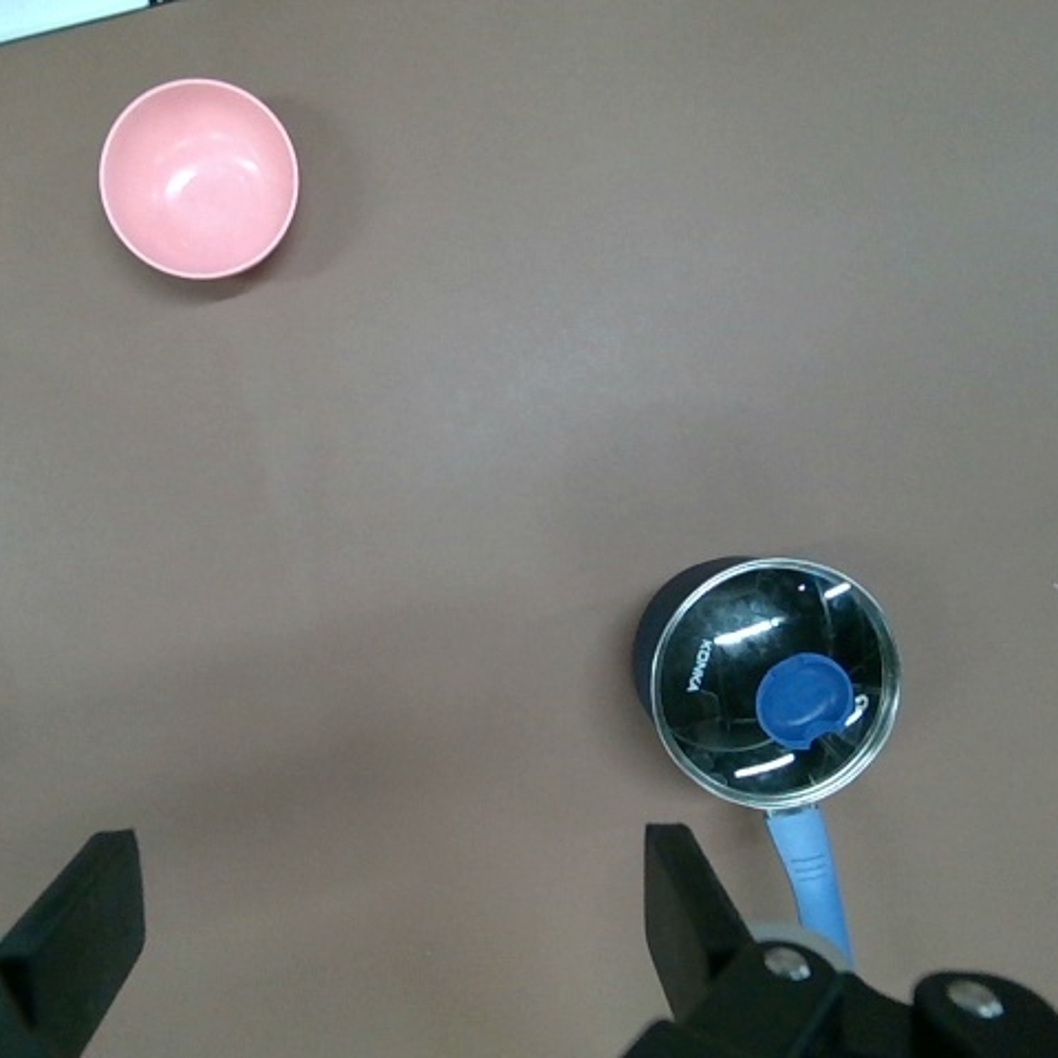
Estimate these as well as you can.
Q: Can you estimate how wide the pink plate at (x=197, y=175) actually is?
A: approximately 138 mm
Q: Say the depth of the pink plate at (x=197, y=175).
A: approximately 620 mm
